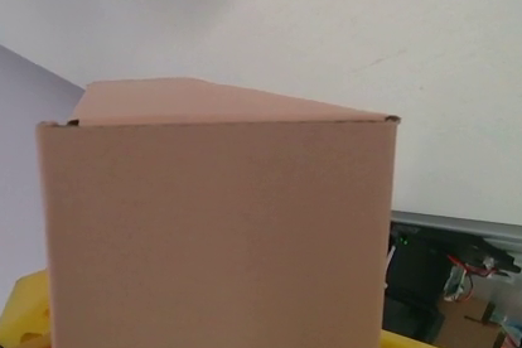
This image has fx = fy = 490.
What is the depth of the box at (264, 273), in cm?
5.9
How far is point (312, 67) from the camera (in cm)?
26.6
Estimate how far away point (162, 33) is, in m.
0.327
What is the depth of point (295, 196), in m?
0.058
